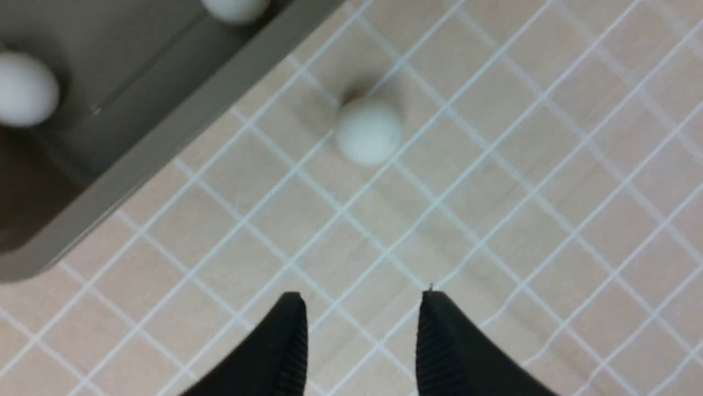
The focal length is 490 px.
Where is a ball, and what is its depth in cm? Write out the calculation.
Location: (369, 122)
Edge pixels: (334, 132), (402, 132)
Span in the image = 402 - 334 = 68 px
True span ~ 3.8 cm
Depth = focal length * true span / span in the image = 490 * 3.8 / 68 = 27.4 cm
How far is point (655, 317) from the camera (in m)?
0.328
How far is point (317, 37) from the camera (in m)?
0.301
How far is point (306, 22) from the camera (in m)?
0.211
